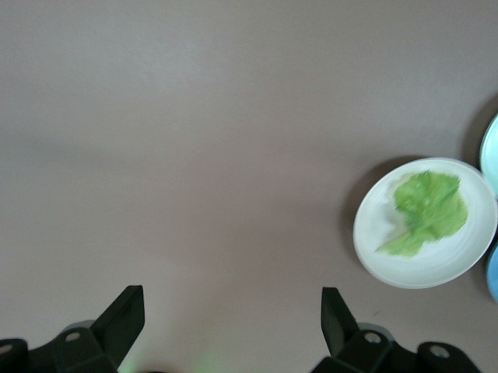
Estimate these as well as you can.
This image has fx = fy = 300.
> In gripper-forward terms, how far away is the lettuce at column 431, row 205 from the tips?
12.7 inches
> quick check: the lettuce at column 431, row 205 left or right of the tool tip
right
